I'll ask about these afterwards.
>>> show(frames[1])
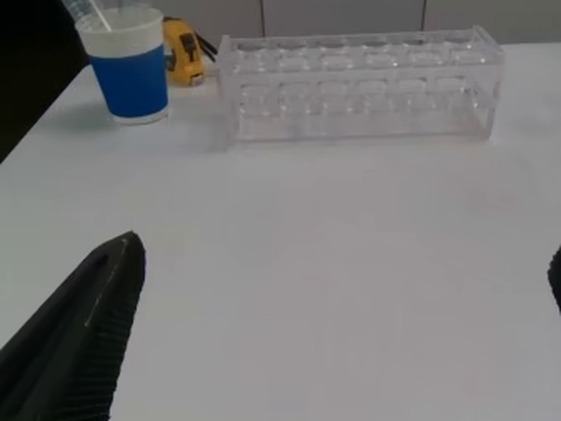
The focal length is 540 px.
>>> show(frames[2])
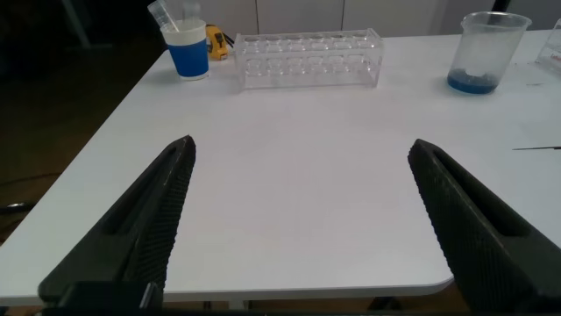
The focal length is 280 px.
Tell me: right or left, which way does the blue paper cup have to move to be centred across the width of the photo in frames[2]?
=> Right
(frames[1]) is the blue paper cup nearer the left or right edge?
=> Left
